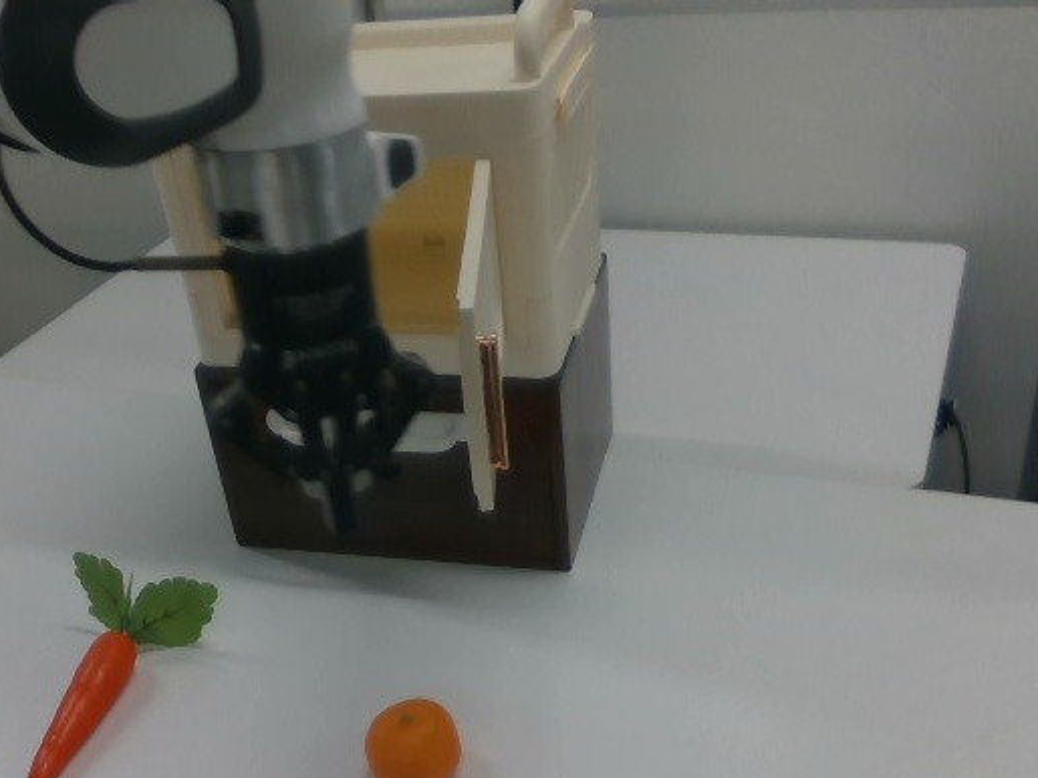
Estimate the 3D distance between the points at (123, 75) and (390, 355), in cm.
21.8
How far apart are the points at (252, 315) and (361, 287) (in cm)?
5.7
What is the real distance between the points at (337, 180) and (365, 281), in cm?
6.1
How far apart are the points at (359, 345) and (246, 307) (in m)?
0.07
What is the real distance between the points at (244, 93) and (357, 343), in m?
0.16
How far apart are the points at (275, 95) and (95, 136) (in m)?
0.09
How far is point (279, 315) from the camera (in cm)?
61.2
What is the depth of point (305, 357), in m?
0.65
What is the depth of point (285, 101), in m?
0.56
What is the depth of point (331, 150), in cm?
57.4
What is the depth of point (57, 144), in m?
0.51
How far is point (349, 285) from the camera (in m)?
0.61
